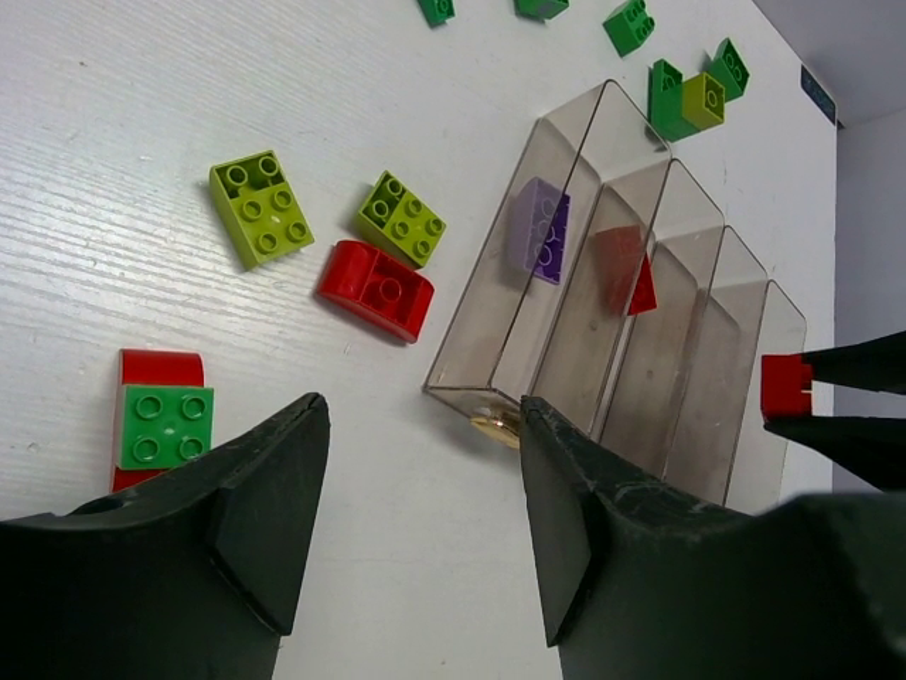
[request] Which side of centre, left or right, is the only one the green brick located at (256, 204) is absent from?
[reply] Right.
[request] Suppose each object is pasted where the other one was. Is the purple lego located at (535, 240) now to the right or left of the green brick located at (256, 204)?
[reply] Left.
